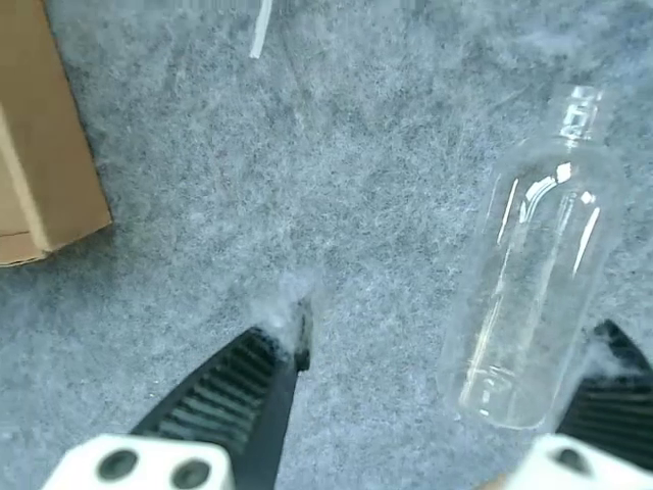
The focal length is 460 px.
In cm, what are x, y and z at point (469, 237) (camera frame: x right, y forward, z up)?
(5.5, 17.6, 0.3)

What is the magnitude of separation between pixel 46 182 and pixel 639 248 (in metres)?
0.212

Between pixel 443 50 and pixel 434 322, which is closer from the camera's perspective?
pixel 443 50

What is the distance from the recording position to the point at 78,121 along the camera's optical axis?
179mm

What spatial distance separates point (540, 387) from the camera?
19.2 cm

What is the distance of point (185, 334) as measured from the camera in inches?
8.22

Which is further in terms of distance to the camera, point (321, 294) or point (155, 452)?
point (321, 294)

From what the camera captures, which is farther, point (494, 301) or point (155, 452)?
point (494, 301)

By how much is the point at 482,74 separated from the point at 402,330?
102 mm

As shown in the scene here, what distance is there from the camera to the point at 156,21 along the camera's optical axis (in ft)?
0.548

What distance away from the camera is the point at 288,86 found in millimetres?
168

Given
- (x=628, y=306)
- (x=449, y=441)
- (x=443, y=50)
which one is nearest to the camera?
(x=443, y=50)

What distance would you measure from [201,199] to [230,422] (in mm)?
117

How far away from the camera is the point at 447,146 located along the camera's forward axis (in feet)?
0.548

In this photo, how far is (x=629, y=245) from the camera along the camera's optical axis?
0.557 feet

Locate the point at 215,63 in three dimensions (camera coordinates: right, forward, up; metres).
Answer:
(-0.040, 0.169, 0.066)

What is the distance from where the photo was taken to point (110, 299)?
20.9 cm

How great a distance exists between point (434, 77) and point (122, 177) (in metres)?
0.127

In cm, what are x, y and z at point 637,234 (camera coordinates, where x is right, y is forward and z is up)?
(11.3, 16.8, 0.4)

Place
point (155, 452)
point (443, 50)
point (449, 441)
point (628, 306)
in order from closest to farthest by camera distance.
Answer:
point (155, 452) → point (443, 50) → point (628, 306) → point (449, 441)

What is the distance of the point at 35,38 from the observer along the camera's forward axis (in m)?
0.161

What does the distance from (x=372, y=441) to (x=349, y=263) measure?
8.8cm

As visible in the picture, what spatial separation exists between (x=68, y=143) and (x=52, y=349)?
4.24 inches
